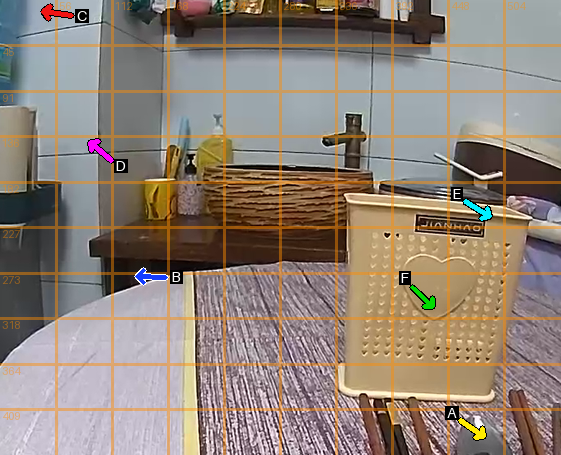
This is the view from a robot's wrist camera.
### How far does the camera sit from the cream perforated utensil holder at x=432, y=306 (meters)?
0.368

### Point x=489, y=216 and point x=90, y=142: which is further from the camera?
point x=90, y=142

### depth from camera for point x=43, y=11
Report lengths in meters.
1.016

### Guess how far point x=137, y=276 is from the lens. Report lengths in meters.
1.039

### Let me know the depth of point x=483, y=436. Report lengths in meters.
0.293

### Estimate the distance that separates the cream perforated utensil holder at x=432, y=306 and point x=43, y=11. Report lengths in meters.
1.088

